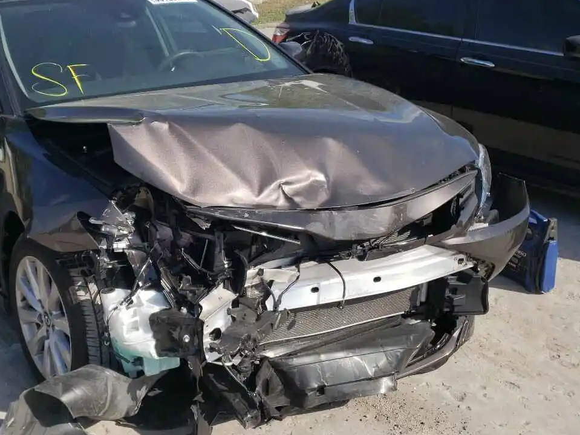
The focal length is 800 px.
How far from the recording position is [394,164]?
10.2 ft

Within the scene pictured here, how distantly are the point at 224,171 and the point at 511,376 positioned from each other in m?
1.83

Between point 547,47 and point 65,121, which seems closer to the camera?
point 65,121

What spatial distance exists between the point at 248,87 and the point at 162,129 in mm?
1014

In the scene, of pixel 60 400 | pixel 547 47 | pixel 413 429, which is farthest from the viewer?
pixel 547 47

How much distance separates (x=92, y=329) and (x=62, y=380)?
0.28 metres

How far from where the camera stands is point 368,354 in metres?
3.14

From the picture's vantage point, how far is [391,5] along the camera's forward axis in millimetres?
6594

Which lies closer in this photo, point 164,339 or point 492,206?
point 164,339

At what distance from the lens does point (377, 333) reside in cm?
326

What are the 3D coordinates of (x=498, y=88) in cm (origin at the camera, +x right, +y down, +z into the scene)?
(144, -90, 576)

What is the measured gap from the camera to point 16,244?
3.37m

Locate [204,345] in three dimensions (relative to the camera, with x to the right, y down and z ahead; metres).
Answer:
(-0.30, 0.44, 2.75)

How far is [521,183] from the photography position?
3.70 meters

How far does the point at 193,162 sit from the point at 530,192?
13.6ft

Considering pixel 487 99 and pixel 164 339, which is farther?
pixel 487 99

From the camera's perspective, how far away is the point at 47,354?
335 centimetres

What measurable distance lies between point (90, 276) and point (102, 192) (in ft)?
1.05

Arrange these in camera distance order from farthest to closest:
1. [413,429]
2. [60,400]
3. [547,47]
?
1. [547,47]
2. [413,429]
3. [60,400]

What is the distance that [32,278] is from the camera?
10.9 feet

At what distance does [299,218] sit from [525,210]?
4.01ft

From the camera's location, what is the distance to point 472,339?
4174mm

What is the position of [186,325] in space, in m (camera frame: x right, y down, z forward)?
(-0.35, 0.37, 2.72)
